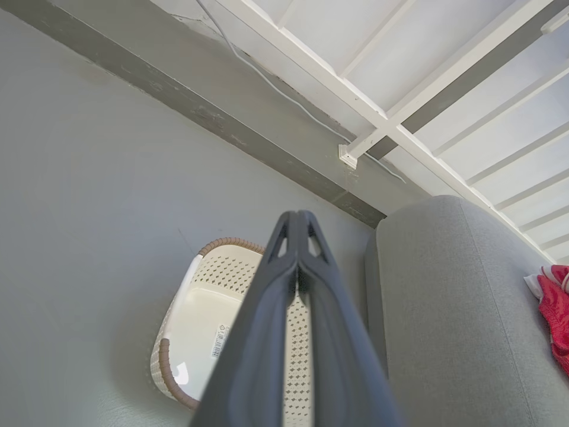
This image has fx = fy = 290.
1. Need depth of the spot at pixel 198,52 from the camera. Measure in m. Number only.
0.730
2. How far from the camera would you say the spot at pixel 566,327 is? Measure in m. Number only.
0.456
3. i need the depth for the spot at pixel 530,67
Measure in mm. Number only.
823
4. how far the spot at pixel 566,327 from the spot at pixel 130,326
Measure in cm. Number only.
69.6
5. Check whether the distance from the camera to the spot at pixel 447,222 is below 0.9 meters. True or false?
True
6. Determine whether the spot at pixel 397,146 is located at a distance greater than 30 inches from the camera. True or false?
True
